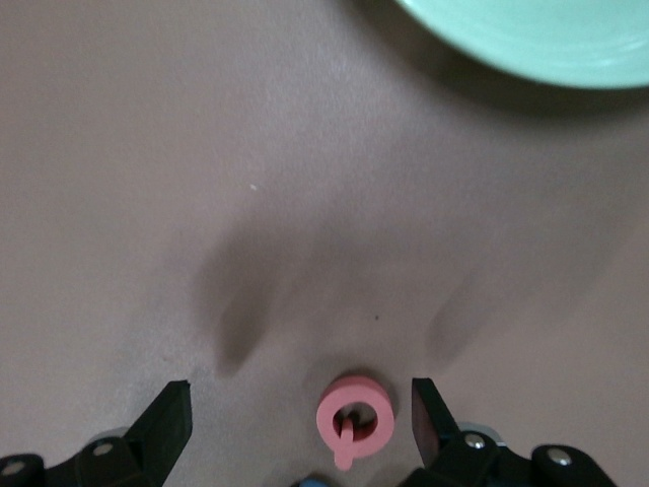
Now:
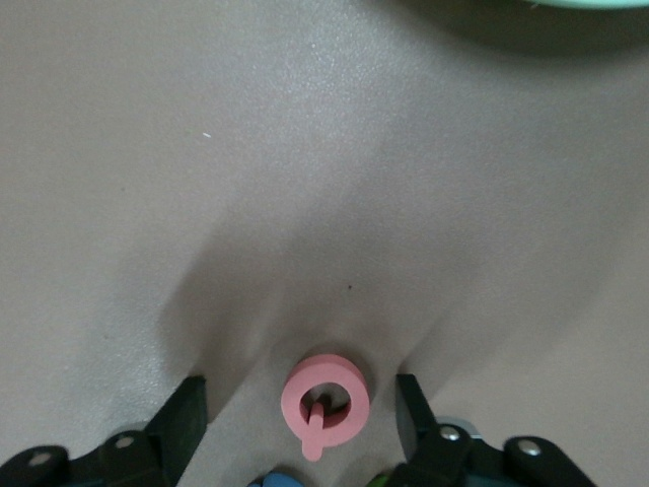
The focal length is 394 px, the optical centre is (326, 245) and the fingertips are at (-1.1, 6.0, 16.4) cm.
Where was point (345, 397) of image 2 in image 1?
[372, 414]
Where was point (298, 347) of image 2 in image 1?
[330, 368]
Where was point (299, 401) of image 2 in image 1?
[332, 417]
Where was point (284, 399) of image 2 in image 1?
[319, 415]
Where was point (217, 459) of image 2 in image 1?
[259, 466]
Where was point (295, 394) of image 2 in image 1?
[328, 411]
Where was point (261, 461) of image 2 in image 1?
[297, 469]
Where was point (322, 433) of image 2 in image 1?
[352, 446]
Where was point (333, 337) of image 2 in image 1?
[361, 360]
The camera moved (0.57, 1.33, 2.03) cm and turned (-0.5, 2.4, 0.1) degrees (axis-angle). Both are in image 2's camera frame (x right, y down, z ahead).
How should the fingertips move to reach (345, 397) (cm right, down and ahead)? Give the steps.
In image 1: (372, 414)
Lens distortion: small, but the parallax is too slight for a reliable depth
Depth ≈ 15.2 cm
Right of the camera = (x − centre x) × depth ÷ focal length = (345 − 326) × 15.2 ÷ 394 = 0.7 cm
Down from the camera = (y − centre y) × depth ÷ focal length = (397 − 245) × 15.2 ÷ 394 = 5.9 cm
From the fingertips = (right, down, depth) − fingertips = (0.7, 5.9, 15.2) − (-1.1, 6.0, 16.4) = (1.8, -0.1, -1.2) cm
Between the fingers? yes
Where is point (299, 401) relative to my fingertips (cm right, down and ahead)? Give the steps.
In image 1: (332, 417)
Lens distortion: small
Without the rotation = (332, 417) rotated by (0.5, -2.4, -0.1) degrees = (316, 413)
Parallax in x = 316 − 299 = 17 px
Pixels from centre = 316 − 326 = -10 px
Depth = (focal length × move right − pixels from centre × move ahead) ÷ parallax = (394 × 0.57 − (-10) × 2.03) ÷ 17 = (224.58 − (-20.3)) ÷ 17 = 244.88 ÷ 17 = 14.4 cm
Right of the camera = (x − centre x) × depth ÷ focal length = (299 − 326) × 14.4 ÷ 394 = -1.0 cm
Down from the camera = (y − centre y) × depth ÷ focal length = (401 − 245) × 14.4 ÷ 394 = 5.7 cm
From the fingertips = (right, down, depth) − fingertips = (-1.0, 5.7, 14.4) − (-1.1, 6.0, 16.4) = (0.1, -0.3, -2.0) cm
Between the fingers? yes
